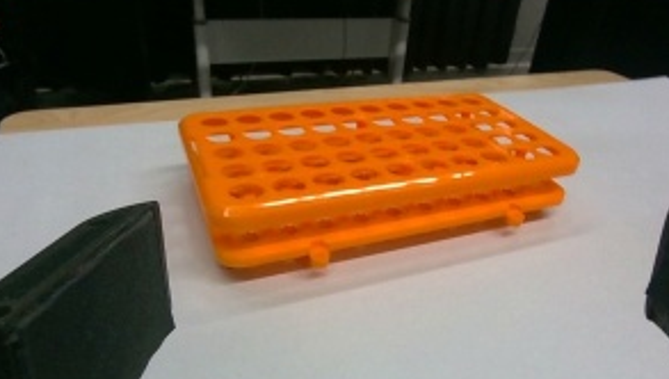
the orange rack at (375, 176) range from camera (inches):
11.3
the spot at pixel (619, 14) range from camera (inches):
50.9
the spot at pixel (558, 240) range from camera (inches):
12.6
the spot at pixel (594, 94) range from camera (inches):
23.2
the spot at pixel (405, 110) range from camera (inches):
14.5
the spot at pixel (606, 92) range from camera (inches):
23.5
